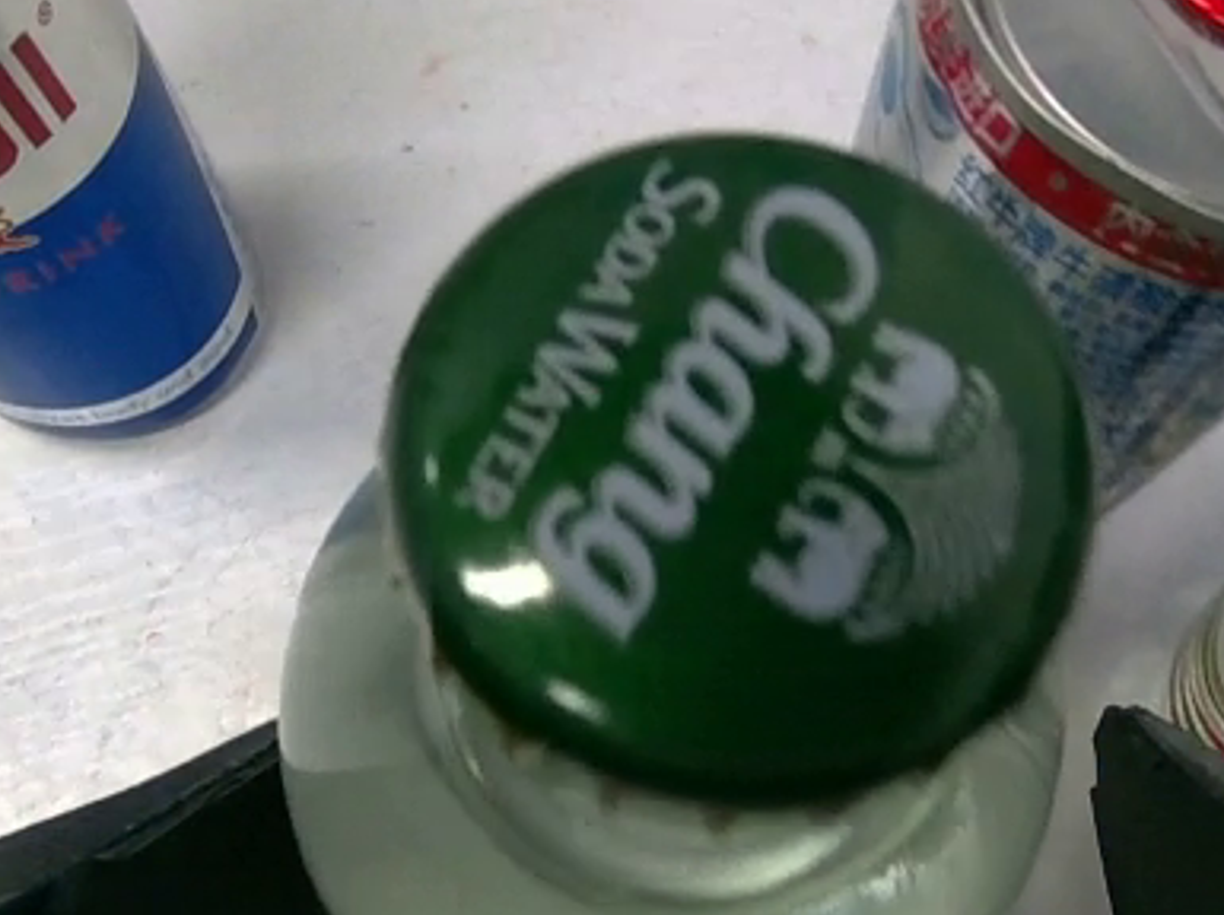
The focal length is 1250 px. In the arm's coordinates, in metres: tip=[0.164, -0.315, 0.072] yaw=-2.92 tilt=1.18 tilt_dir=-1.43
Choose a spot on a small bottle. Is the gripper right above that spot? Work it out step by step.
Small bottle: at (672, 738)
Going straight down, the gripper lands at: (734, 727)
Gap right in the image ≈ -0.015 m
Gap up in the image ≈ -0.016 m
Image right, in the arm's axes = (cos(yaw), sin(yaw)) = (cos(-2.92), sin(-2.92)) = (-0.976, -0.220)
Image up, in the arm's axes = (-sin(yaw), cos(yaw)) = (0.220, -0.976)
Move = gap right × image right + gap up × image up = -0.015 × (-0.976, -0.220) + (-0.016) × (0.220, -0.976) = (0.011, 0.019) m
Goal = tip + move = (0.164, -0.315) + (0.011, 0.019) = (0.175, -0.296) m
Length of the move = √(0.011² + 0.019²) = 0.022 m
Lined up (within 0.02 m)? 0.022 ≥ 0.02, so no
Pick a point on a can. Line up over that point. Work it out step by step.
Can: at (1216, 61)
Going straight down, the gripper lands at: (734, 727)
Gap right in the image ≈ 0.026 m
Gap up in the image ≈ 0.040 m
Image right, in the arm's axes = (cos(yaw), sin(yaw)) = (cos(-2.92), sin(-2.92)) = (-0.976, -0.220)
Image up, in the arm's axes = (-sin(yaw), cos(yaw)) = (0.220, -0.976)
Move = gap right × image right + gap up × image up = 0.026 × (-0.976, -0.220) + 0.040 × (0.220, -0.976) = (-0.017, -0.045) m
Goal = tip + move = (0.164, -0.315) + (-0.017, -0.045) = (0.147, -0.360) m
Length of the move = √((-0.017)² + (-0.045)²) = 0.048 m
Lined up already (within 0.02 m)? 0.048 ≥ 0.02, so no
